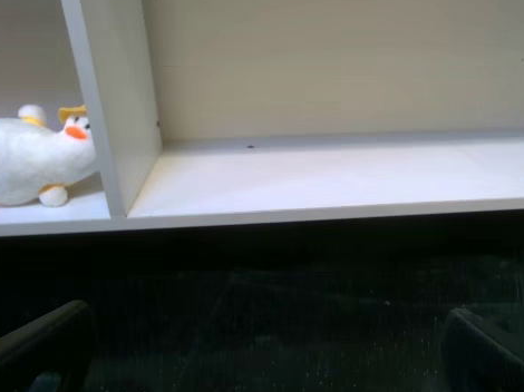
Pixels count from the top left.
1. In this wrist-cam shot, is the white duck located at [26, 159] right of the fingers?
No
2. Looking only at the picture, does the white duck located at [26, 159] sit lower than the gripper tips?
No
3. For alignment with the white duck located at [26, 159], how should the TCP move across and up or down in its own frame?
Left 20.5 centimeters / down 4.1 centimeters
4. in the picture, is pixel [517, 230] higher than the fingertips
Yes
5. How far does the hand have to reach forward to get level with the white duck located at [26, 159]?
About 20.3 centimeters
